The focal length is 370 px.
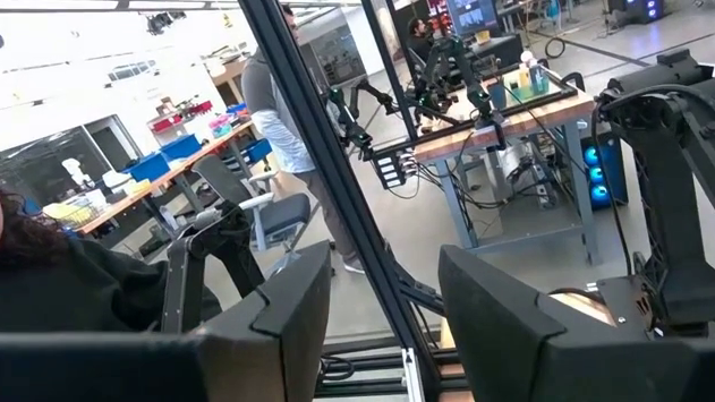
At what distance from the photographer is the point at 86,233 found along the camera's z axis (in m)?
2.762

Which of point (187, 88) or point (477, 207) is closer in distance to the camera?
point (477, 207)

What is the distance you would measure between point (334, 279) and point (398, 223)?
69.1cm

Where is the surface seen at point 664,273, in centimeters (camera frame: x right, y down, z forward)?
(37.1, 8.8, 44.5)

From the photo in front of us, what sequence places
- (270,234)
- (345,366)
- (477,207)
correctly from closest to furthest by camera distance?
(345,366)
(477,207)
(270,234)

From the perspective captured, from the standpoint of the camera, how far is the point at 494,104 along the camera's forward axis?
1.758 m

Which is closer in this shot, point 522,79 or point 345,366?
point 345,366

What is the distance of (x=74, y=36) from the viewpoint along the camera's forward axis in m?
4.278

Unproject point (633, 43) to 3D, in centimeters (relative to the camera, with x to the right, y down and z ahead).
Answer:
(335.2, -190.9, 443.2)

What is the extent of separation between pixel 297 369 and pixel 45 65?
5.541 meters

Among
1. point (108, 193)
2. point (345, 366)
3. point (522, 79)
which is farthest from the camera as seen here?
point (108, 193)

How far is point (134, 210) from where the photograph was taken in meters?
3.549

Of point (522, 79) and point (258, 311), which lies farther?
point (522, 79)

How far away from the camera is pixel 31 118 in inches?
155.56

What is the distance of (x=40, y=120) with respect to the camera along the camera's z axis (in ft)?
13.163

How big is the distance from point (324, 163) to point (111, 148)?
5.082m

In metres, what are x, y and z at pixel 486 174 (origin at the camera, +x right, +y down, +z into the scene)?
(0.993, -0.202, 2.834)

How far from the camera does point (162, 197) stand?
3.686 m

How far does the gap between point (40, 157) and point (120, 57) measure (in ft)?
5.247

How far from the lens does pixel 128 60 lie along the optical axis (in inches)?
185.09

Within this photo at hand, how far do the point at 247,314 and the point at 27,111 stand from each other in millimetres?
5353

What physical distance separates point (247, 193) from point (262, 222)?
0.918 feet

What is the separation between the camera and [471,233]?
1920 mm
